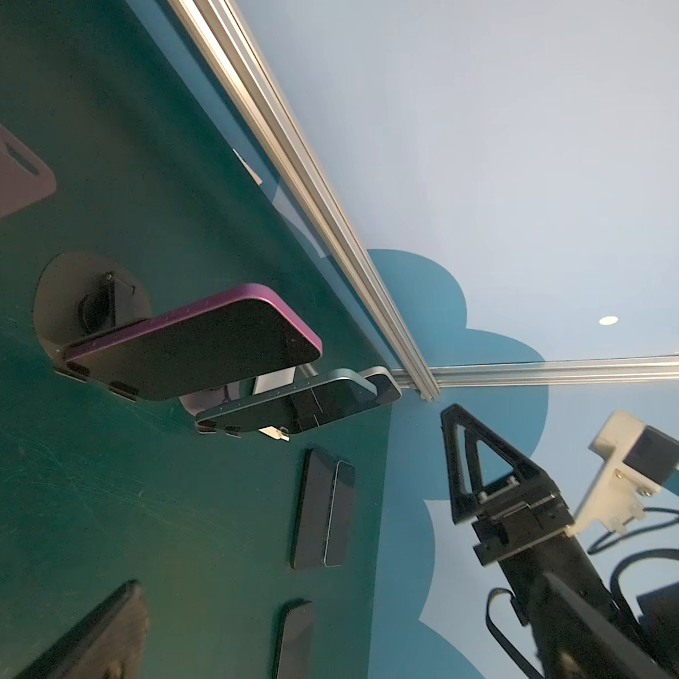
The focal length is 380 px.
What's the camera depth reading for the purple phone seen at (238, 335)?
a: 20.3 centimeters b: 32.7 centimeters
a
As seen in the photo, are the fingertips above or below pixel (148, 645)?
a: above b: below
a
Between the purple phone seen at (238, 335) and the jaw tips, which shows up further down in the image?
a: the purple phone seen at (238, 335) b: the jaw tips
b
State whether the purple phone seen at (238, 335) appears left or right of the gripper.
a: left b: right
a
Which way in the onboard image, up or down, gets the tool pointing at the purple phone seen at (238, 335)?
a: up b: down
a
